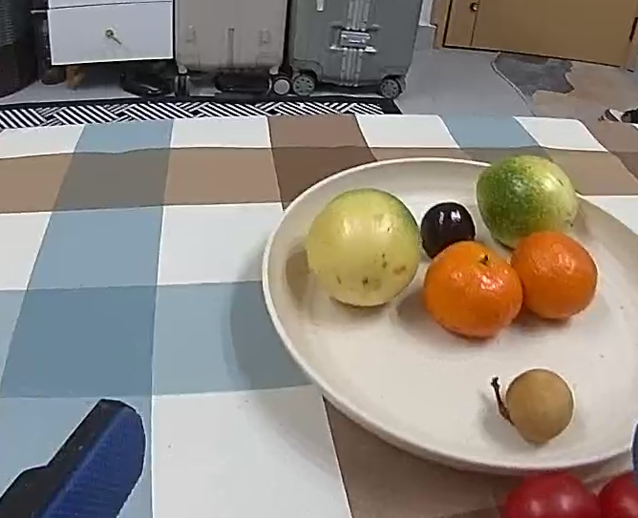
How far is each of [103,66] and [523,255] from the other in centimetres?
176.2

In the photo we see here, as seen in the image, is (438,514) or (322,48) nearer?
(438,514)

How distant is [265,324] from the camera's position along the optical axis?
292 mm

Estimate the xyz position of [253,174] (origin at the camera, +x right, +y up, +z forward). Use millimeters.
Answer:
(-46, 58, 402)

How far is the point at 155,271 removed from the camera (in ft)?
1.04

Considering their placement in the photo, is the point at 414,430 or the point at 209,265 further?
the point at 209,265

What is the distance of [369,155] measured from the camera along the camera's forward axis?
43.6 centimetres

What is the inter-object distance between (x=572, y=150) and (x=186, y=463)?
16.25 inches

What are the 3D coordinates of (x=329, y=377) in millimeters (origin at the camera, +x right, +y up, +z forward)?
(4, -53, 259)

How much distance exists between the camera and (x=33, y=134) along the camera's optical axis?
43.1cm

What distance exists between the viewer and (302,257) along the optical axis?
12.14 inches

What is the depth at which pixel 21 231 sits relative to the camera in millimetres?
334

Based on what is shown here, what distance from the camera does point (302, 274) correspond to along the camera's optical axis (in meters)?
0.30

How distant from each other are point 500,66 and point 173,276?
217.1cm

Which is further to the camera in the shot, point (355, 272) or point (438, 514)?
point (355, 272)

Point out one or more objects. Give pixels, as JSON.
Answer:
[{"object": "striped rug", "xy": [87, 112]}]

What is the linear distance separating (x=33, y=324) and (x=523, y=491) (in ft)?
0.79

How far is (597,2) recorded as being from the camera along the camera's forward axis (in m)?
2.16
